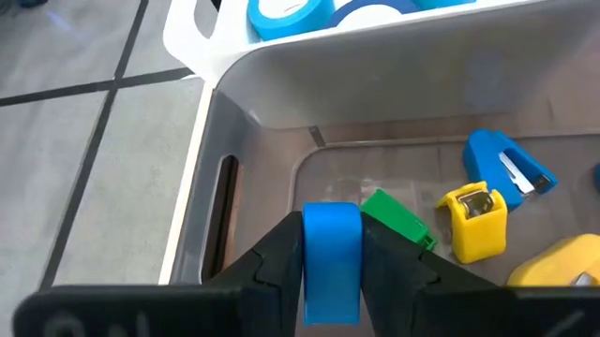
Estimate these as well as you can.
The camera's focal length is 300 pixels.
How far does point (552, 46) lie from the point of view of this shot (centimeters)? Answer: The distance from the camera to point (552, 46) is 11.3 centimeters.
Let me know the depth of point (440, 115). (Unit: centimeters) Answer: The distance between the lens and point (440, 115) is 17.0 centimeters.
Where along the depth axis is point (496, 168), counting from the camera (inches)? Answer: The distance from the camera to point (496, 168) is 5.5 inches.
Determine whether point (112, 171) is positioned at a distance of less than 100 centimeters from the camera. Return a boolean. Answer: false
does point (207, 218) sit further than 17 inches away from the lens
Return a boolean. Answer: false
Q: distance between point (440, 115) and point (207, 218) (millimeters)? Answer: Point (440, 115) and point (207, 218) sit about 149 millimeters from each other.
